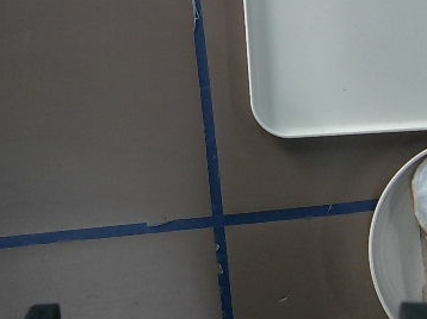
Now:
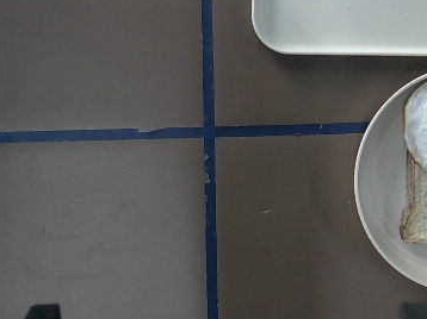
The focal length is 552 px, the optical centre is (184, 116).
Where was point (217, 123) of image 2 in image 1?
[226, 211]
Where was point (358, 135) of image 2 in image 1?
[368, 213]
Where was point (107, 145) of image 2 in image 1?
[117, 242]
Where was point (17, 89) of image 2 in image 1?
[24, 192]
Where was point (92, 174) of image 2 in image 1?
[103, 273]
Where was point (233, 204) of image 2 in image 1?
[248, 294]
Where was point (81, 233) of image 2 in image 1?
out of view
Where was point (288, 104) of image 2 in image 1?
[294, 187]
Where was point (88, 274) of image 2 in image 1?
out of view
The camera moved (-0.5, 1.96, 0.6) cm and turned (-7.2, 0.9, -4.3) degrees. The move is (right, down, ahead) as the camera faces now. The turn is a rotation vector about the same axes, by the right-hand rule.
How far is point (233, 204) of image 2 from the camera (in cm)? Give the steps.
Match in image 1: (248, 294)
Lens distortion: small
Corrected for the turn = (248, 294) rotated by (7.2, -0.9, 4.3) degrees = (227, 224)
Shift in y = 224 - 204 = 20 px
Pixels from centre = 224 - 116 = 108 px
Depth = (focal length * move down - pixels from centre * move ahead) / shift = (552 * 1.96 - 108 * 0.6) / 20 = (1081.92 - 64.8) / 20 = 1017.12 / 20 = 50.9 cm
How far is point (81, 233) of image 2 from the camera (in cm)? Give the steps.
Match in image 1: out of view, so can't triangulate
Depth by eye: about 50.2 cm
